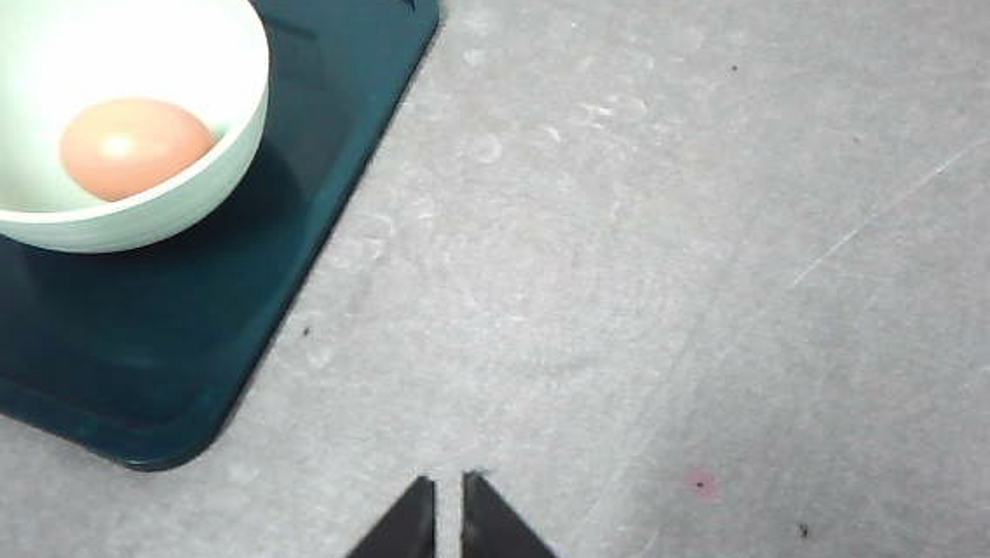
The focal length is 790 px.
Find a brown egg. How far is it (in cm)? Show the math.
Location: (136, 149)
Edges: (69, 173), (190, 112)
Size in the image = sqrt((190 - 69)**2 + (173 - 112)**2) = 136 px
Actual size ~ 5.3 cm
Distance = focal length * actual size / size in the image = 790 * 5.3 / 136 = 30.8 cm
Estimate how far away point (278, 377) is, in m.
0.30
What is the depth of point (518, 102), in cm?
36.8
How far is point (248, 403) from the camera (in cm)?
29.7
